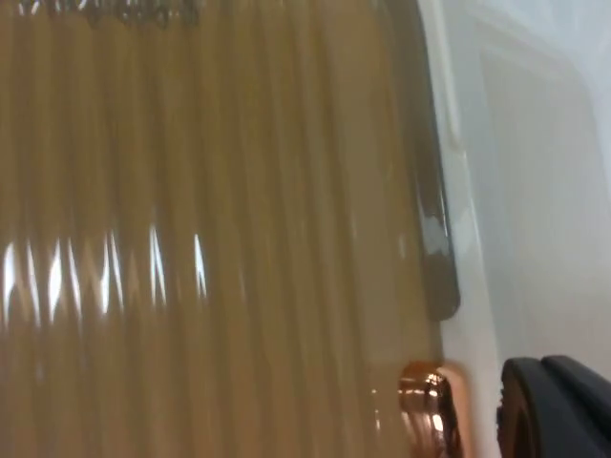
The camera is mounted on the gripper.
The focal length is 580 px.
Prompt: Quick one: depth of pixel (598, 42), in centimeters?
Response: It's about 24.1cm away.

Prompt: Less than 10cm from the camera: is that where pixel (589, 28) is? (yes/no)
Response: no

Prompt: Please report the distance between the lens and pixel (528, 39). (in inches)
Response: I'd say 10.3in.

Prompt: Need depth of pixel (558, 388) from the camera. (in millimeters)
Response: Roughly 120mm from the viewpoint.

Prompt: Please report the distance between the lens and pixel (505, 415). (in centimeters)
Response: Approximately 12.1cm.

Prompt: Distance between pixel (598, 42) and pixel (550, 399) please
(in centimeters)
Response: roughly 18.1cm

